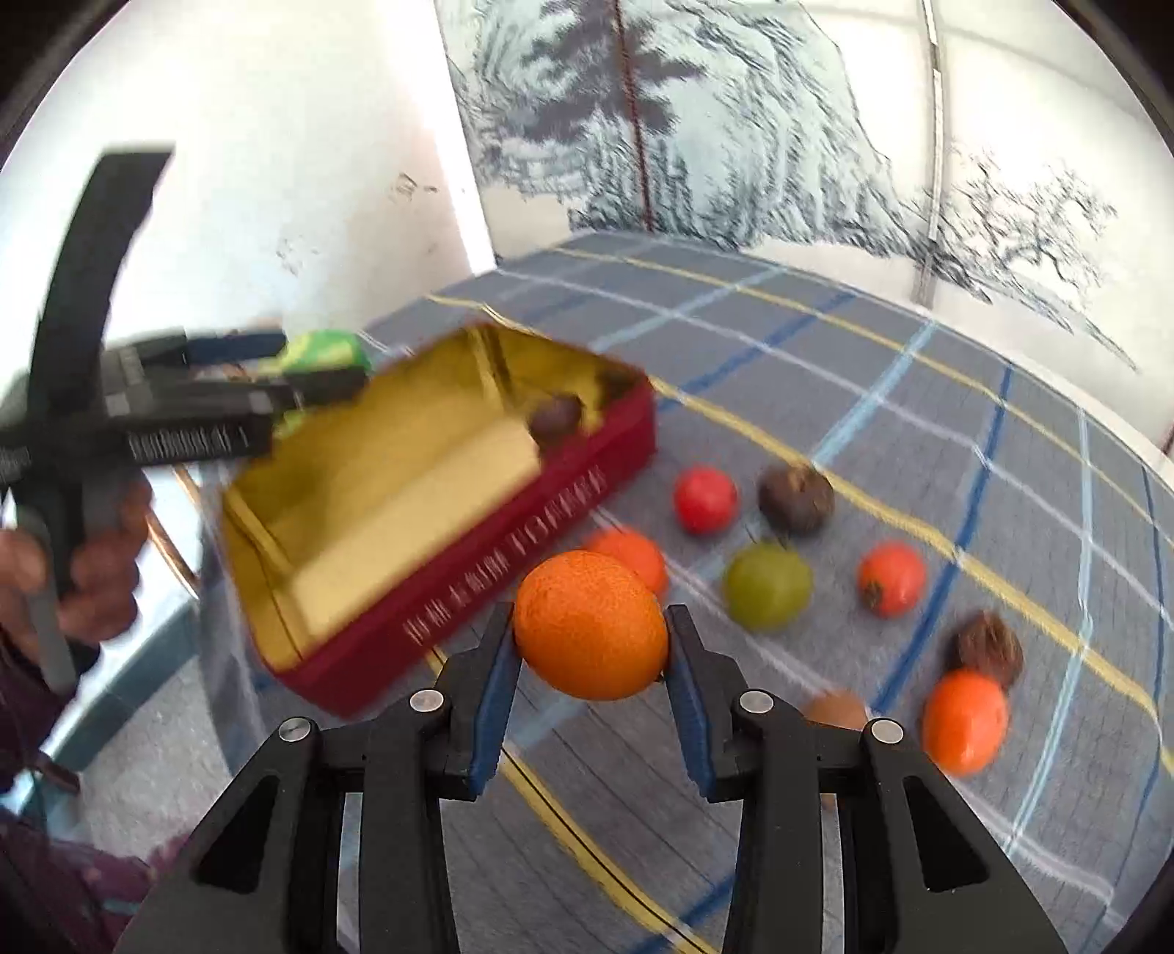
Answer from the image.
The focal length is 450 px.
Moving straight at a fixed speed, which of the orange seen at [588, 627] or the dark fruit seen at [797, 498] would take the camera more seconds to touch?
=> The dark fruit
If a person has spotted the dark fruit seen at [797, 498], is looking leftward in the picture the right advice for finding the orange seen at [588, 627]?
=> Yes
If this photo were rotated 90 degrees clockwise, would the orange seen at [588, 627] end up below or above the dark fruit seen at [797, 498]?
=> Above
